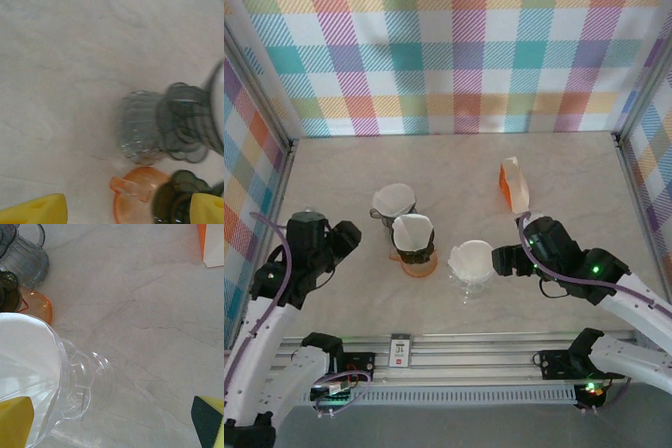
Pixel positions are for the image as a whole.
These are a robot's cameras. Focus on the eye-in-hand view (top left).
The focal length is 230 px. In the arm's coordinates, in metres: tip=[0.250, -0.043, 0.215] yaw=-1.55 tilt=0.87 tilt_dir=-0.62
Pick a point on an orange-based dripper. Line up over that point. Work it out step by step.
Orange-based dripper: pixel (133, 216)
Going straight down, the gripper lands at: (26, 181)
Error right in the image ≈ 0.146 m
Error up in the image ≈ -0.053 m
Image right, in the arm's axes = (cos(yaw), sin(yaw)) = (cos(-1.55), sin(-1.55)) = (0.021, -1.000)
Image up, in the arm's axes = (-sin(yaw), cos(yaw)) = (1.000, 0.021)
Move = error right × image right + error up × image up = 0.146 × (0.021, -1.000) + (-0.053) × (1.000, 0.021) = (-0.050, -0.147) m
Target = tip + move = (0.250, -0.043) + (-0.050, -0.147) = (0.200, -0.190) m
Distance to move = √((-0.050)² + (-0.147)²) = 0.155 m
Lined up before moving (within 0.02 m)? 0.155 ≥ 0.02, so no
